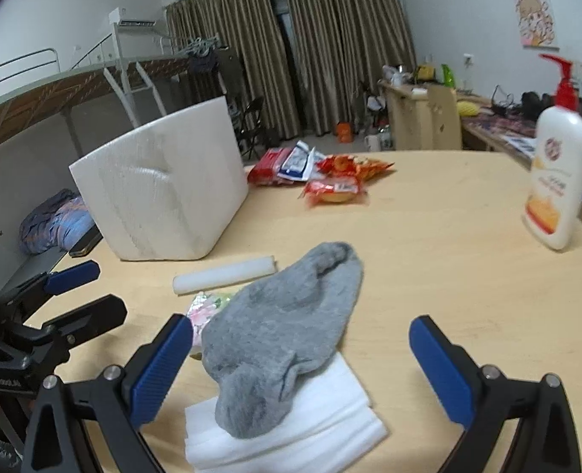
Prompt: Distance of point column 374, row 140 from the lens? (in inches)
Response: About 95.8 in.

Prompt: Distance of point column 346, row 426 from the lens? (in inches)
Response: About 4.3 in.

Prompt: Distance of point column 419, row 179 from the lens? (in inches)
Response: About 13.6 in.

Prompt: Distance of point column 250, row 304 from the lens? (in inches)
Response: About 6.7 in.

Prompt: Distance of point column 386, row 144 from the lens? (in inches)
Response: About 97.8 in.

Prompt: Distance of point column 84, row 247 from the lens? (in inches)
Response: About 15.1 in.

